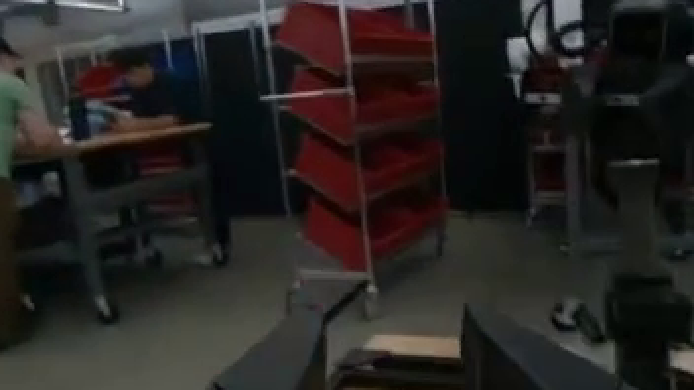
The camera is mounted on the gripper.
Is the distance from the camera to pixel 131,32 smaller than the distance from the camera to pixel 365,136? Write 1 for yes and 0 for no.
0
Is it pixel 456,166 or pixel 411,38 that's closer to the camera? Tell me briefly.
Pixel 411,38 is closer.
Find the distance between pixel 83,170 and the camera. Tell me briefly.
The depth is 3.69 metres.
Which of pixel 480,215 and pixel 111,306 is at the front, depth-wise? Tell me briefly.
Should be pixel 111,306.
